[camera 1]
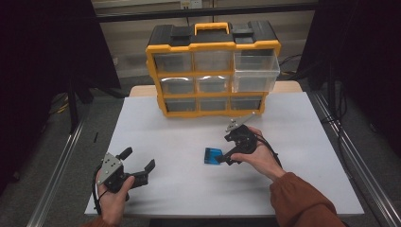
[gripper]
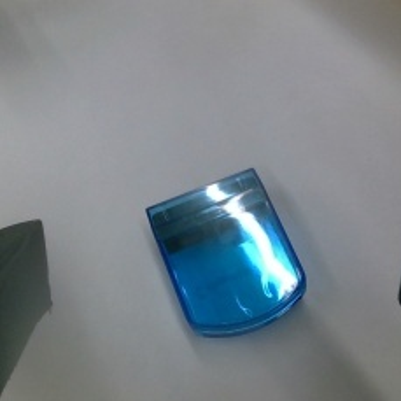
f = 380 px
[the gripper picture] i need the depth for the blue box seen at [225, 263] The blue box seen at [225, 263] lies at roughly 14.7 centimetres from the camera.
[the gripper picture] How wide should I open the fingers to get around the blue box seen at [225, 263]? The estimated width of the blue box seen at [225, 263] is 4.8 centimetres.
